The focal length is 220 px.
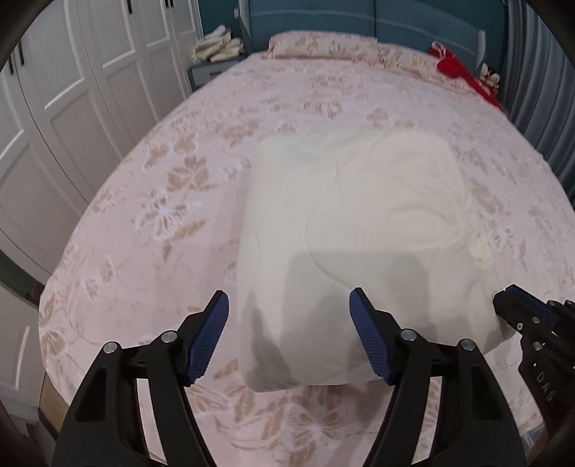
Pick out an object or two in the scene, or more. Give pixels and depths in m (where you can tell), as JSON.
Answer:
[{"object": "cream quilted garment", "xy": [352, 223], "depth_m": 0.162}, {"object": "teal headboard", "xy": [395, 18]}, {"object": "pink butterfly-print bed", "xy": [143, 200], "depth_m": 0.336}]

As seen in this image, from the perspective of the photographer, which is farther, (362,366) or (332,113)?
(332,113)

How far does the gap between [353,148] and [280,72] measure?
850mm

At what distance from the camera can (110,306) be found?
8.67 inches

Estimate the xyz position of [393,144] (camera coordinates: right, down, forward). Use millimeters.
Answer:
(109, -92, 198)

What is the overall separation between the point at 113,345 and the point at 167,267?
8.61 inches

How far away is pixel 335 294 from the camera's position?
13.8cm

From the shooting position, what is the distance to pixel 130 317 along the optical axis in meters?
0.215

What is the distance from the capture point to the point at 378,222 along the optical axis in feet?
0.520

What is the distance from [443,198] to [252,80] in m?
0.836

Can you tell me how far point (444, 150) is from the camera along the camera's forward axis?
0.194 metres

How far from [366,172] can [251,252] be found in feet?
0.395

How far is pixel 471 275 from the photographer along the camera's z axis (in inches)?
4.96

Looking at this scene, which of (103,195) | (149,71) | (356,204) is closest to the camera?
(356,204)

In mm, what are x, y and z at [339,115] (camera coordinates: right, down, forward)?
(130, -294, 487)

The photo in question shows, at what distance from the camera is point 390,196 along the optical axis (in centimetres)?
16.7

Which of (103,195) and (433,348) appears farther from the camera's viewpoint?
(103,195)

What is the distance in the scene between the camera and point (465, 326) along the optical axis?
0.109 m
